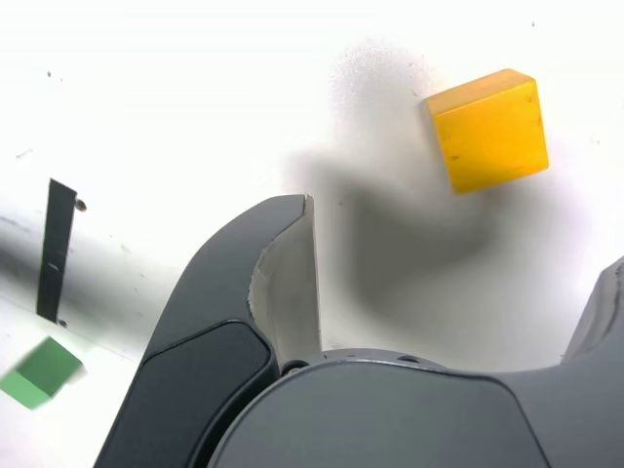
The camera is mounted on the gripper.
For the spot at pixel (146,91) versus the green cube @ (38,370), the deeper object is the green cube @ (38,370).
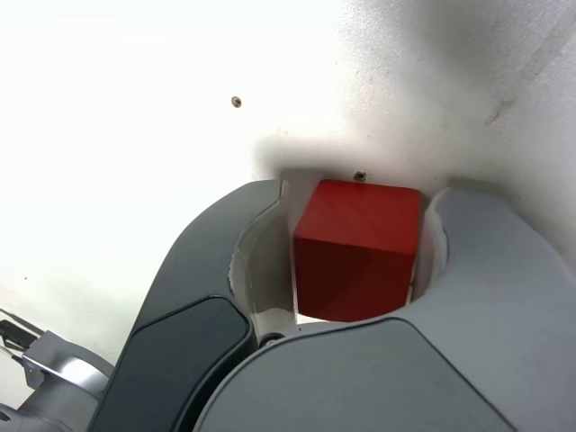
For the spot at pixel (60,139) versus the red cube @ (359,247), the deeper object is the spot at pixel (60,139).
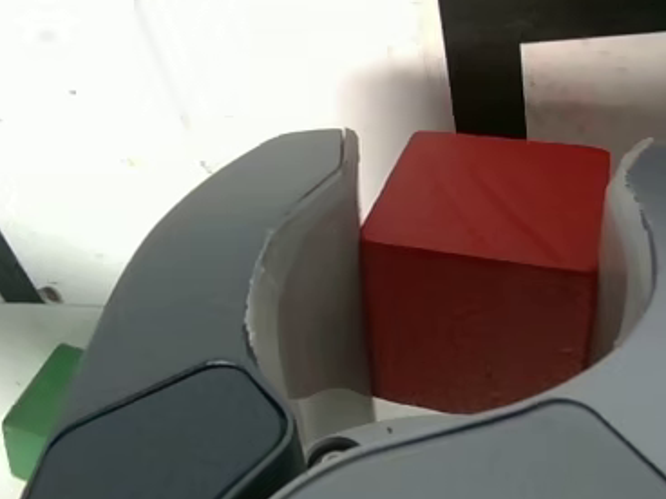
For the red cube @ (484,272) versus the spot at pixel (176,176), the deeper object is the spot at pixel (176,176).
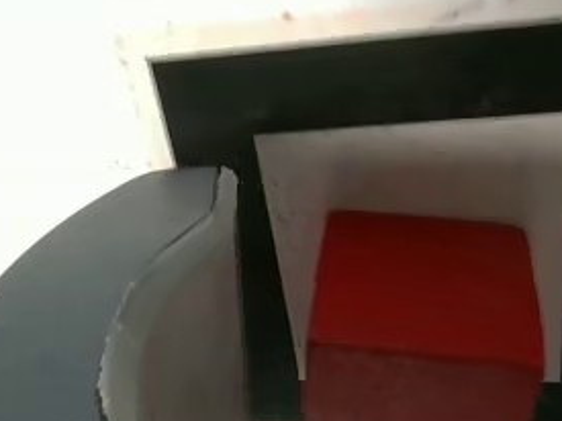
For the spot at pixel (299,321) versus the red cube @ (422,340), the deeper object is the spot at pixel (299,321).
